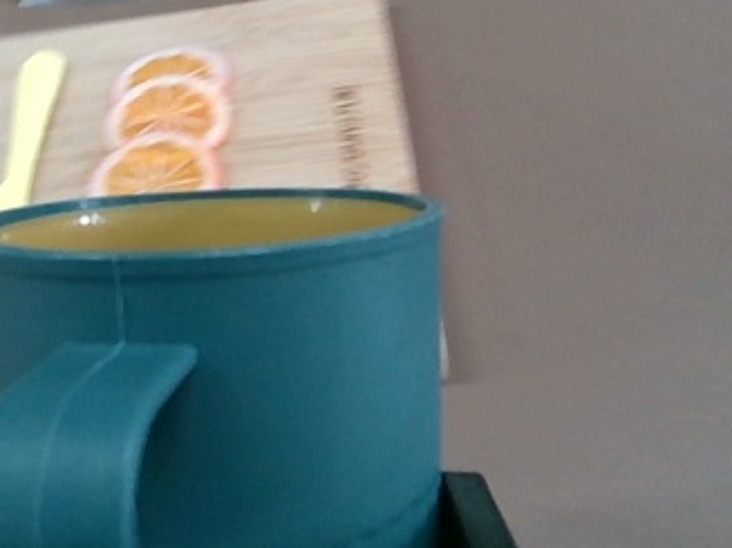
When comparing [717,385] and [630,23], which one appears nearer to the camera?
[717,385]

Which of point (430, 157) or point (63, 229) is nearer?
point (63, 229)

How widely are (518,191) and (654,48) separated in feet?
0.386

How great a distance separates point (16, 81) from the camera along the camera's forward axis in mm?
427

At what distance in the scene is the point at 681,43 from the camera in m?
0.425

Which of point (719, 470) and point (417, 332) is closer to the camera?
point (417, 332)

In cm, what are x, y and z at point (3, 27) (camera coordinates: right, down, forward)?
(-21.3, -14.4, 48.1)

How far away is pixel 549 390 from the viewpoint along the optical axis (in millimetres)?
314

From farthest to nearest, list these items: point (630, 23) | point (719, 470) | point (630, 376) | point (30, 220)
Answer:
point (630, 23) > point (630, 376) > point (719, 470) > point (30, 220)

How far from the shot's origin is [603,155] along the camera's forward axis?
1.256 ft

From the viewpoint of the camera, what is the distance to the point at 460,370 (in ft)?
1.056

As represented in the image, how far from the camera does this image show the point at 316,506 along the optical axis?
11.6cm

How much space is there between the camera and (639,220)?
359 mm

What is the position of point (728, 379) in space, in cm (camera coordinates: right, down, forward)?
(12.2, 3.5, 31.2)

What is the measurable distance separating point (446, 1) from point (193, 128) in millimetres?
168

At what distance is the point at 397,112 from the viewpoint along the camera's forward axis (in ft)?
1.277

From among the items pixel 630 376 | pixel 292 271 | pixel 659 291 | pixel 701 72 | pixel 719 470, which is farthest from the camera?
pixel 701 72

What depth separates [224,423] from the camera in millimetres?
109

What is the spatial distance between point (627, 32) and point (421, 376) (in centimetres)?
35.4

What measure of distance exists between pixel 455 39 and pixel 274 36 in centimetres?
9.3

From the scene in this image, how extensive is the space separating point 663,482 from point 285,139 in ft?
0.662

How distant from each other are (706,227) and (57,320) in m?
0.303

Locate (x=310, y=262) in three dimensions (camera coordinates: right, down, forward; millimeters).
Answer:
(-7, -2, 109)
